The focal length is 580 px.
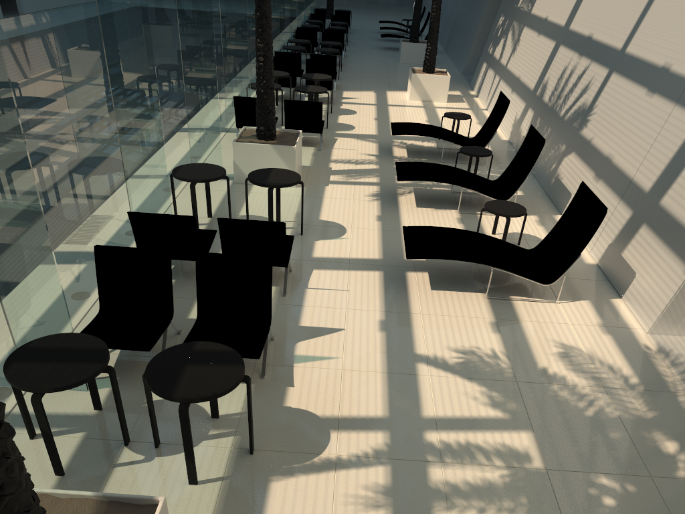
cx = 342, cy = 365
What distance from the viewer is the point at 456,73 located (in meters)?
19.3

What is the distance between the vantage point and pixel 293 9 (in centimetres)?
1794

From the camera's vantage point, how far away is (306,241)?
306 inches

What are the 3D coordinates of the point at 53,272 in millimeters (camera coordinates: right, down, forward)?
(-2151, -692, 4346)

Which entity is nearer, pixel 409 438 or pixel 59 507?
pixel 59 507

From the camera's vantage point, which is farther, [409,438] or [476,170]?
[476,170]

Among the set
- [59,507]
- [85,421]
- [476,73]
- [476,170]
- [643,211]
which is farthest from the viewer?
[476,73]

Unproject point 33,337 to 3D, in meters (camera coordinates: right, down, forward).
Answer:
(-2.49, -0.22, 4.70)

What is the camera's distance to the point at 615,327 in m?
6.39

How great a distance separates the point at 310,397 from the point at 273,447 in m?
0.70

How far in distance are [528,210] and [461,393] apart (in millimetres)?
5105

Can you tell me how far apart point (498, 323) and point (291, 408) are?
104 inches

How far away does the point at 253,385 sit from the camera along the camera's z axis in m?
5.20

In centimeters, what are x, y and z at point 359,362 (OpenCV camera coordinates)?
(16, -3, 559)

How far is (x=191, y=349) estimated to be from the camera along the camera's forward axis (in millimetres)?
4272

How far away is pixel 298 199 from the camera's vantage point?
29.6 feet

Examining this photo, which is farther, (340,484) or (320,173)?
(320,173)

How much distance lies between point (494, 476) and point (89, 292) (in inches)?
174

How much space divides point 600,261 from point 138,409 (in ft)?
19.8

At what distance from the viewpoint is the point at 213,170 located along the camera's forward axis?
297 inches

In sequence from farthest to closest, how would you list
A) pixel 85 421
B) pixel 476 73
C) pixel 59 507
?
pixel 476 73 > pixel 85 421 > pixel 59 507

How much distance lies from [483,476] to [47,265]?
11.9ft

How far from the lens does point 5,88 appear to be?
3612 mm
